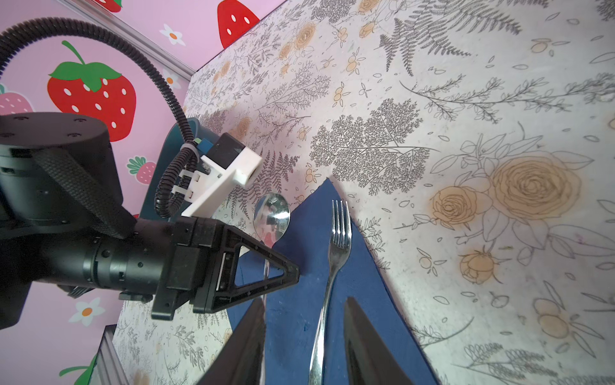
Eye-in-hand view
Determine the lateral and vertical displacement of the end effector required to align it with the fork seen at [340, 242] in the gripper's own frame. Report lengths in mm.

Right 36 mm, down 46 mm

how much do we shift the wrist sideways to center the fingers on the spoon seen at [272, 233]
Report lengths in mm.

Left 29 mm

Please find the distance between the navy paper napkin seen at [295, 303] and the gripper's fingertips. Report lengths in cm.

13.4 cm

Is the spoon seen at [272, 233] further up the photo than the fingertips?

Yes

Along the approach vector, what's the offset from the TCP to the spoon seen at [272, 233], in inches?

4.3 in

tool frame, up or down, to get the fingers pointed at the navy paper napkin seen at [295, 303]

Down

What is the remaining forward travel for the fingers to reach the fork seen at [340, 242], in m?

0.096 m

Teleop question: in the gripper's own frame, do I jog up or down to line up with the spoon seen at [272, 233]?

Down

